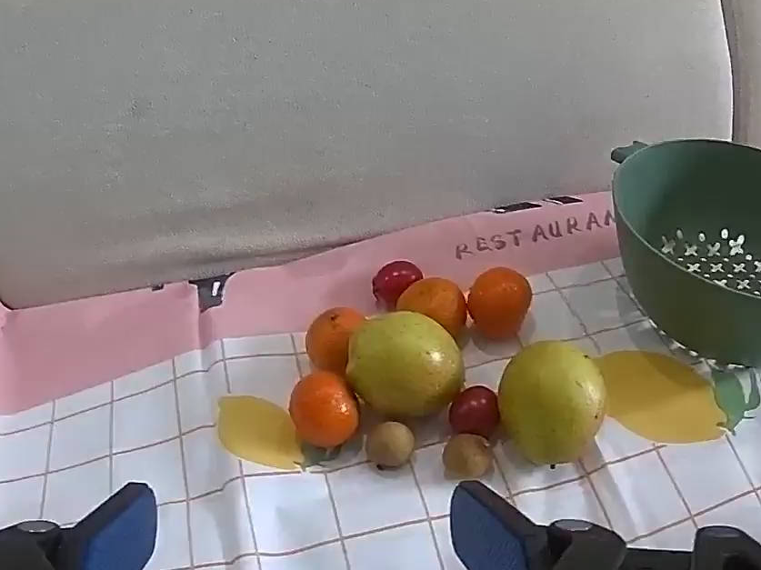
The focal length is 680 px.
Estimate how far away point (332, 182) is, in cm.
55.7
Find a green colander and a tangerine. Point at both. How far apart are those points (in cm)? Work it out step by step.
Green colander: at (745, 257), depth ~ 45.7 cm
Tangerine: at (321, 405), depth ~ 38.3 cm
Gap in the image plane ~ 35.6 cm
Depth gap = 45.7 - 38.3 = 7.4 cm
Total distance = sqrt(gap in the image plane**2 + depth gap**2) = sqrt(35.6**2 + 7.4**2) = 36.4 cm
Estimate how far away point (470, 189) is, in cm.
57.0
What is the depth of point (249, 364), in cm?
45.4
